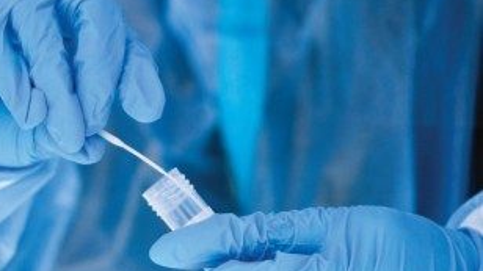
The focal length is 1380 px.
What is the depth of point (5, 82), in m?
0.599
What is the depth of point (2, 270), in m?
0.684
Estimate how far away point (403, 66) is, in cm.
69.8
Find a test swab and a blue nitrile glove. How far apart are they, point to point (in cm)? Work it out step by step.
Test swab: at (130, 151), depth ≈ 63.4 cm
Blue nitrile glove: at (27, 77), depth ≈ 60.5 cm
Gap in the image plane ≈ 5.6 cm
Depth gap = 63.4 − 60.5 = 2.9 cm
Distance = √(gap in the image plane² + depth gap²) = √(5.6² + 2.9²) = 6.3 cm
